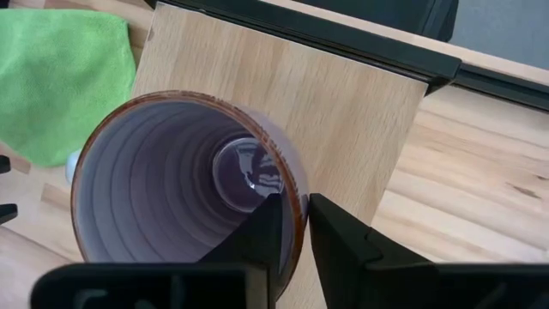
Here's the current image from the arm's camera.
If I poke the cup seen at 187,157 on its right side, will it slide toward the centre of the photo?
no
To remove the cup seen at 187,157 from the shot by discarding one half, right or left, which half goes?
left
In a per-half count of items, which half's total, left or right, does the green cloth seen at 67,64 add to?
left
